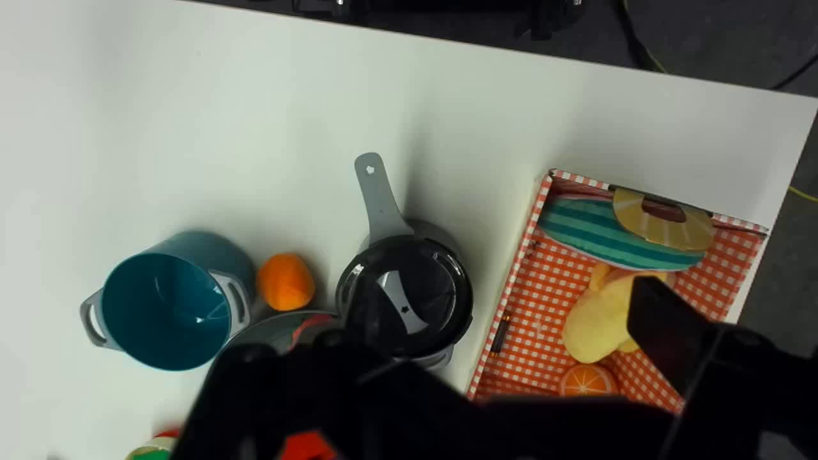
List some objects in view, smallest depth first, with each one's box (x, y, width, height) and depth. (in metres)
1. teal striped pouch: [538, 197, 167, 74], 0.368 m
2. gray pot lid: [337, 236, 135, 122], 0.386 m
3. yellow plush toy: [562, 263, 112, 101], 0.433 m
4. orange toy fruit: [257, 253, 59, 58], 0.442 m
5. orange toy fruit: [559, 364, 60, 33], 0.465 m
6. red checkered box: [467, 170, 301, 243], 0.465 m

